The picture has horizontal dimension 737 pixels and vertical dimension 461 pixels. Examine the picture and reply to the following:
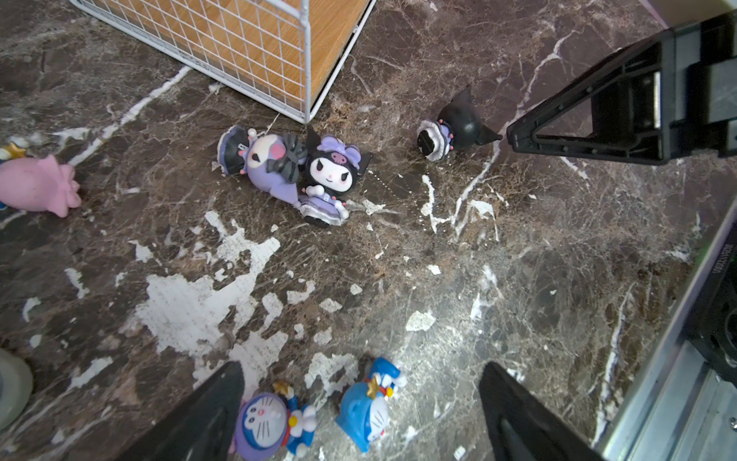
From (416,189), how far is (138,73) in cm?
23.1

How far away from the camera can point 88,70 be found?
0.19m

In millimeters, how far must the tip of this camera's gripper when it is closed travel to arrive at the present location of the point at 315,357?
89

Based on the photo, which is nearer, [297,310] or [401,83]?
[297,310]

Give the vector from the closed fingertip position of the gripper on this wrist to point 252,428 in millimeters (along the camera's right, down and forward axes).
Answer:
(-56, 47, 39)

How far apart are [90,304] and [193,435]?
15.2cm

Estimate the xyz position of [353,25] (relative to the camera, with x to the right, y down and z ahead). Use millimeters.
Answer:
(-6, -171, 230)

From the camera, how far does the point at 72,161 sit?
0.570 ft

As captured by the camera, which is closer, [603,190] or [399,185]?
[399,185]

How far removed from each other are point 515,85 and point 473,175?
11.8cm

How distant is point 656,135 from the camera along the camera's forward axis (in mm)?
145

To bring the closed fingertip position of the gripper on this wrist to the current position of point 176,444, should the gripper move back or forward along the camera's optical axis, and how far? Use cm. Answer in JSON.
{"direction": "back", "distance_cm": 3.5}

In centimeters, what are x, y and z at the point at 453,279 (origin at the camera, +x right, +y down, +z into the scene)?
(7.4, 3.8, 20.5)

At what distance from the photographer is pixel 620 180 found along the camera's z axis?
265 millimetres

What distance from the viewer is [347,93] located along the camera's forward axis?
0.23 m

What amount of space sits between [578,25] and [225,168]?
42.6 cm

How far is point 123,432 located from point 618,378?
354mm

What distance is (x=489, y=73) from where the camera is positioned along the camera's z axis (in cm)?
26.5

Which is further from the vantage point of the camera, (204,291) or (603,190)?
(603,190)

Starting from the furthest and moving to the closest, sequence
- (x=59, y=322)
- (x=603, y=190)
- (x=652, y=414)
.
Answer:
(x=603, y=190), (x=652, y=414), (x=59, y=322)

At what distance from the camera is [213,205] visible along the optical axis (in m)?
0.18

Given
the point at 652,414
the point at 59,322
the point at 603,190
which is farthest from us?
the point at 603,190

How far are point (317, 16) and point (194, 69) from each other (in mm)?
110

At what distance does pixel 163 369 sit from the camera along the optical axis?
0.512 feet

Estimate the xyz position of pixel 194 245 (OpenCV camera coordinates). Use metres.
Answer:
(-0.113, 0.010, 0.176)

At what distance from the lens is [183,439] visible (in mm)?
62

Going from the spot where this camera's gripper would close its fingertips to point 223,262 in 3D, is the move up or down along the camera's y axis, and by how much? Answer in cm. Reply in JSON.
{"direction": "up", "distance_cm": 2.9}
